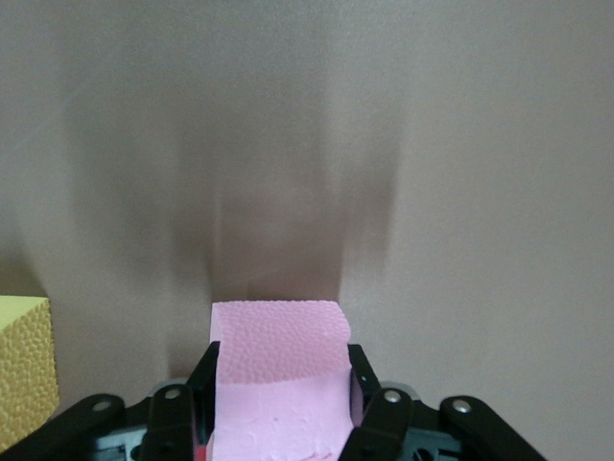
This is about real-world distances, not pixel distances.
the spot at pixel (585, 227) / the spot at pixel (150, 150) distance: 21 centimetres.
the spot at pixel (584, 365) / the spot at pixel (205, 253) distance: 22 centimetres.
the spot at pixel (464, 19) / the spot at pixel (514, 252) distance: 11 centimetres.
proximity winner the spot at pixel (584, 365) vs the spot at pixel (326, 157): The spot at pixel (326, 157).
